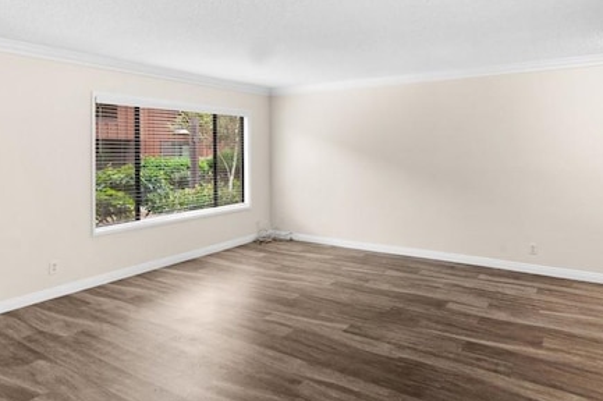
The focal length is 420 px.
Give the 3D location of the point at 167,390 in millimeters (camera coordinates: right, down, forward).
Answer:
(-787, 1120, 2656)

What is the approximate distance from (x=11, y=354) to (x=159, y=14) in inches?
104

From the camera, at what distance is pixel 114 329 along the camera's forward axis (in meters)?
3.56

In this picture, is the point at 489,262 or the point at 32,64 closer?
the point at 32,64

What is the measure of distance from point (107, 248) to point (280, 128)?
3161mm

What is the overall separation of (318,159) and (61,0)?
4149 mm

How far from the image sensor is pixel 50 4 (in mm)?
2891

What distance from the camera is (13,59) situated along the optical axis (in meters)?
3.91

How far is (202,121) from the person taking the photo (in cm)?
603

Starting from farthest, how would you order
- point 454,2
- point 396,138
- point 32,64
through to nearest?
point 396,138 → point 32,64 → point 454,2

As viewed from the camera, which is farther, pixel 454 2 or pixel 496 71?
pixel 496 71

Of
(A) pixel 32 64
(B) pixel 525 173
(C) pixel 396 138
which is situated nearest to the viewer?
(A) pixel 32 64

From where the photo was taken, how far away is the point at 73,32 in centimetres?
357

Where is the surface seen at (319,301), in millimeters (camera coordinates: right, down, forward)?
(181, 947, 4105)

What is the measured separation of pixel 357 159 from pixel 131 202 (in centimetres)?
303

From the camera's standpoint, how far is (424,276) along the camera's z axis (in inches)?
190

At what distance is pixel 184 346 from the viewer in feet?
10.6

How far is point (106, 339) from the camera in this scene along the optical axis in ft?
11.1

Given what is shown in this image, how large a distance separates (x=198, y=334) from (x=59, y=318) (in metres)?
1.33

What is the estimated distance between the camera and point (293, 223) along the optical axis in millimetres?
6824

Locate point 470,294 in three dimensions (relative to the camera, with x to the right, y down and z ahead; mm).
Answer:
(1676, 923, 4205)

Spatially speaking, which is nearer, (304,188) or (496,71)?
(496,71)

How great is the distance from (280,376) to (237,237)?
3.86m
